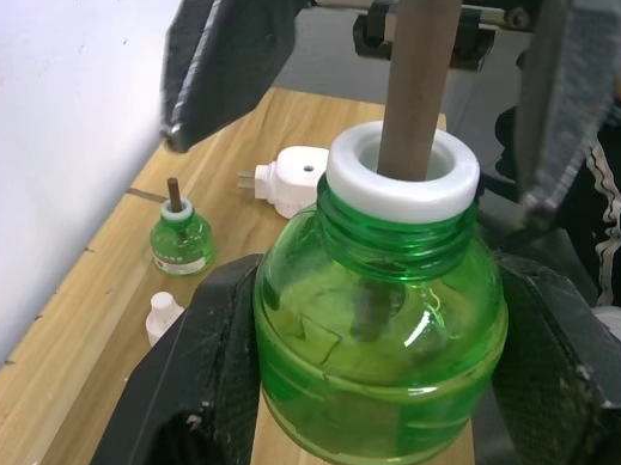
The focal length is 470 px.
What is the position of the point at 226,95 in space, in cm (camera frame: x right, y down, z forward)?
(-1.4, -2.3, 7.9)

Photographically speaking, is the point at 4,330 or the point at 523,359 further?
the point at 4,330

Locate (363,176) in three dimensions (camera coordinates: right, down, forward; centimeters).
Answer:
(0.7, -0.8, 6.2)

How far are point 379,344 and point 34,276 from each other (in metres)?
0.321

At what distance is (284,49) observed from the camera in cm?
10.6

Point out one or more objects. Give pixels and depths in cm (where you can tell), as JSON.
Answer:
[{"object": "white mosquito repellent heater", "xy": [297, 176], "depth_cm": 36.1}, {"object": "small white cap", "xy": [165, 314]}, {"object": "green liquid bottle", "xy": [381, 347], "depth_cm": 6.9}]

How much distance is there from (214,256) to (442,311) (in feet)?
0.983

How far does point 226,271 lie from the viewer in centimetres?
8.3

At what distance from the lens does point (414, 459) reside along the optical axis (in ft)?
0.261

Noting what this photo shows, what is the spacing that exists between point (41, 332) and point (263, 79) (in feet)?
0.927

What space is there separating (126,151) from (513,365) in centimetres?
39.2

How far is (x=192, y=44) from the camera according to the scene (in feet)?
0.232

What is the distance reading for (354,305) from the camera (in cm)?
6.8

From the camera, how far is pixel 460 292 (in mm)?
70

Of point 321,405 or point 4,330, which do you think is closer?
point 321,405

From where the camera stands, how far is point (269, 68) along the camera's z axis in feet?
0.323

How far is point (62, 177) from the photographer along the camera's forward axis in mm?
333

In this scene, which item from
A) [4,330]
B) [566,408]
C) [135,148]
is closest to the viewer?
[566,408]
